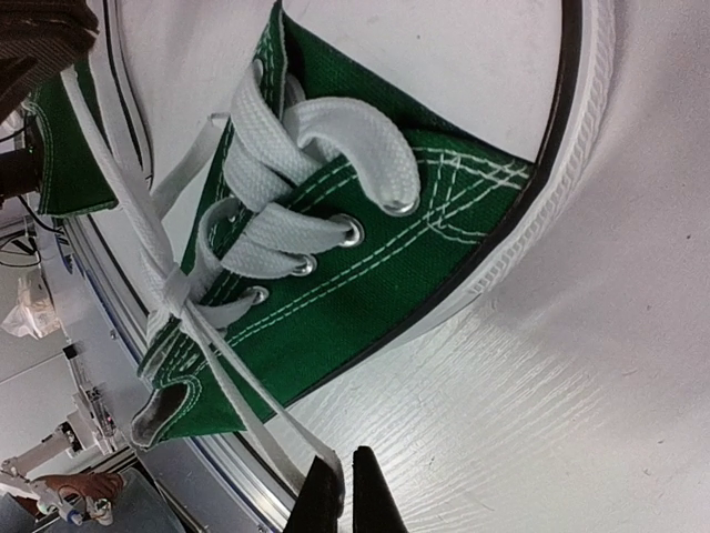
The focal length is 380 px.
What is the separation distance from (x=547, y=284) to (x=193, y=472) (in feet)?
1.343

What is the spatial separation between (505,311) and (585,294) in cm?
2.6

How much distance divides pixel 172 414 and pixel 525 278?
160mm

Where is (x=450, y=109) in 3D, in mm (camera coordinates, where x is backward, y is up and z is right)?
(-63, 28, 19)

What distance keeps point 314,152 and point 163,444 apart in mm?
464

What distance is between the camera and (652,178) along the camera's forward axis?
0.241 ft

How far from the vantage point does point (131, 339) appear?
0.321m

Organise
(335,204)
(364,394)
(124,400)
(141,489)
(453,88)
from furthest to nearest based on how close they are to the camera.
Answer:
(141,489) → (124,400) → (364,394) → (335,204) → (453,88)

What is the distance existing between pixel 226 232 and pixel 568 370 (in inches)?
4.30

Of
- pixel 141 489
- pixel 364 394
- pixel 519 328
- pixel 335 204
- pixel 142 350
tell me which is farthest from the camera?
pixel 141 489

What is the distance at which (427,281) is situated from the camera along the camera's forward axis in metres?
0.091

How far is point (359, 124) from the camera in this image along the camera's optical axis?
67 mm

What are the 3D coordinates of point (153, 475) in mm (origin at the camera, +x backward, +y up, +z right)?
(-598, -405, -374)

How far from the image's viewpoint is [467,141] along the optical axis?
65 millimetres

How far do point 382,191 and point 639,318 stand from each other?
8.2 cm

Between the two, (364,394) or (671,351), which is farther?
(364,394)

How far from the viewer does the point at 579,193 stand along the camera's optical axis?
0.087 metres

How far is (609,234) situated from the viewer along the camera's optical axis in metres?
0.085

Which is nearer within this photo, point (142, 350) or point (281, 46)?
point (281, 46)

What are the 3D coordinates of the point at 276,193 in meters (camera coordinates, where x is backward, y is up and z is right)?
(-0.088, 0.017, -0.017)

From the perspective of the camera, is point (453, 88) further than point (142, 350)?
No

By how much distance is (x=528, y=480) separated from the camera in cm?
12.3

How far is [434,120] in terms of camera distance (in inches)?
2.63
